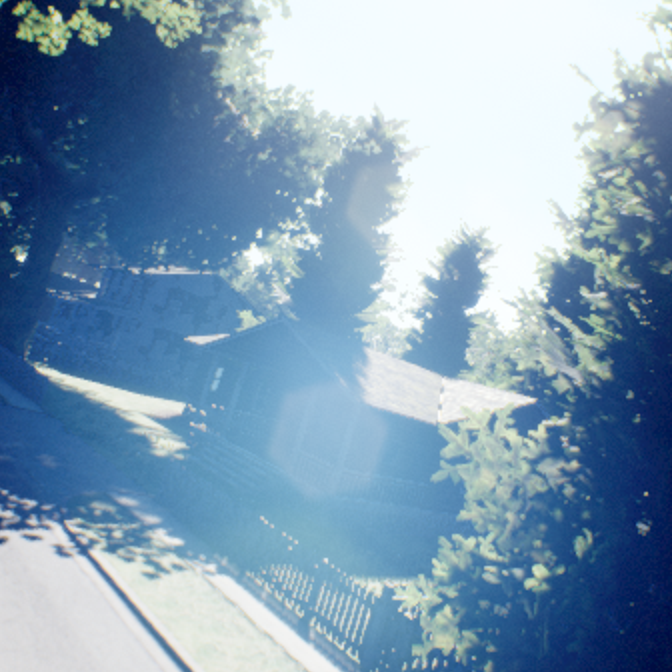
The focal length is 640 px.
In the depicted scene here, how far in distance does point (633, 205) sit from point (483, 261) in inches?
1326

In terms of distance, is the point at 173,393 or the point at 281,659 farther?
the point at 173,393

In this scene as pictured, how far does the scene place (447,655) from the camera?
11.1 meters

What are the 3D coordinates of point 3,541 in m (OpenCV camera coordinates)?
(-6.56, 4.01, 13.19)

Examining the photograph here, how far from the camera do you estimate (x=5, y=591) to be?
11171mm

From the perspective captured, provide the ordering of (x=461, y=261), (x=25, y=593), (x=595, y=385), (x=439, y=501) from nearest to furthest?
(x=595, y=385) → (x=25, y=593) → (x=439, y=501) → (x=461, y=261)

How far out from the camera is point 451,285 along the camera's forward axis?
139 ft

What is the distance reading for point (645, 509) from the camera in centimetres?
864

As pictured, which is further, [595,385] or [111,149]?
[111,149]

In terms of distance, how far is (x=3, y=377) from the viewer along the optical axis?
32602 millimetres

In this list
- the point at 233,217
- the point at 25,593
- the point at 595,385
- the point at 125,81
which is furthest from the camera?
the point at 233,217

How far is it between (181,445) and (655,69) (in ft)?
82.2

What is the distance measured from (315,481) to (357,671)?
1135cm

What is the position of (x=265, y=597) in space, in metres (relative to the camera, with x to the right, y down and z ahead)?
(-1.49, 5.56, 14.12)

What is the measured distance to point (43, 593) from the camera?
1151 cm

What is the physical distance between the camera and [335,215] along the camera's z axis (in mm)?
35460

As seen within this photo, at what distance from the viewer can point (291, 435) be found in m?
32.5

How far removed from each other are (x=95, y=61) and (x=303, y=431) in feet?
63.7

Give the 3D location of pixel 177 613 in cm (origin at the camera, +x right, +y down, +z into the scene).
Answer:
(-286, 499, 1204)

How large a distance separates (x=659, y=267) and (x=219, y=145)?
30.4m

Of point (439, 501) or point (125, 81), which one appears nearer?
point (439, 501)

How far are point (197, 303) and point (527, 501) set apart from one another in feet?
157

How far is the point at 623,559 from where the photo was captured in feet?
25.9
